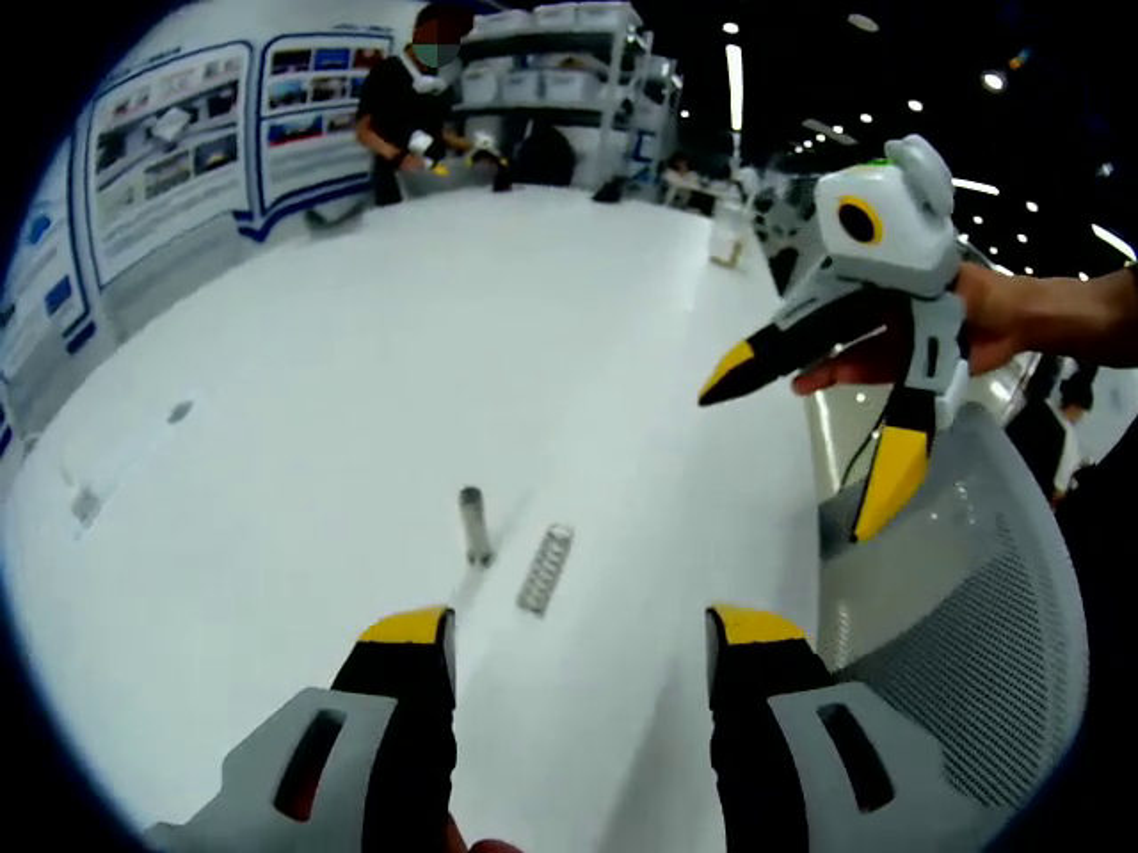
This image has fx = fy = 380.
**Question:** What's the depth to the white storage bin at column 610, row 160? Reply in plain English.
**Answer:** Maybe 1.847 metres.

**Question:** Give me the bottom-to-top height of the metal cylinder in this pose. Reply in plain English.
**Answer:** Its top is 0.058 metres up.

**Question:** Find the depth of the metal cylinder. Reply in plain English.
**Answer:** I'd say 0.191 metres.

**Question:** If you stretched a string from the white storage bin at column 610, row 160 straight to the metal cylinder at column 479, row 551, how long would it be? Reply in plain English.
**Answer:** I get 2.411 metres.

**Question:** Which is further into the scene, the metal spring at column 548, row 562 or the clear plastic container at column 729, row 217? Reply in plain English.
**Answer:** The more distant is the clear plastic container.

